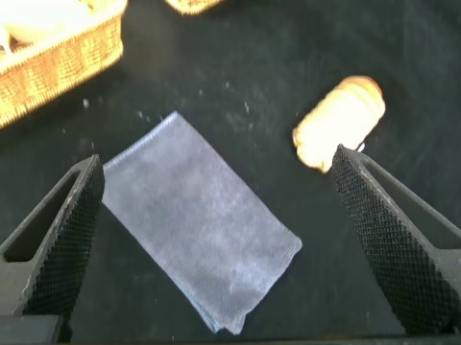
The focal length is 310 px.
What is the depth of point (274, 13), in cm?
43.2
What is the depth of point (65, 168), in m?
0.280
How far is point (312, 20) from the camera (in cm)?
44.4
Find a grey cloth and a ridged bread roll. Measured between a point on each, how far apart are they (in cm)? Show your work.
Grey cloth: at (202, 224), depth ≈ 27.6 cm
Ridged bread roll: at (338, 124), depth ≈ 33.5 cm
Difference across the image ≈ 17.9 cm
Depth difference = 33.5 - 27.6 = 5.9 cm
Total distance = √(difference across the image² + depth difference²) = √(17.9² + 5.9²) = 18.8 cm
